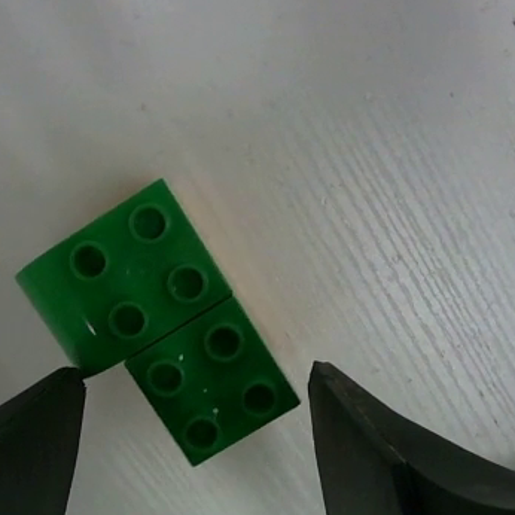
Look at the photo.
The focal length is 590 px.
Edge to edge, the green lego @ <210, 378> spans 3.0 centimeters.
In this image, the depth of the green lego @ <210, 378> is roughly 14.1 centimeters.
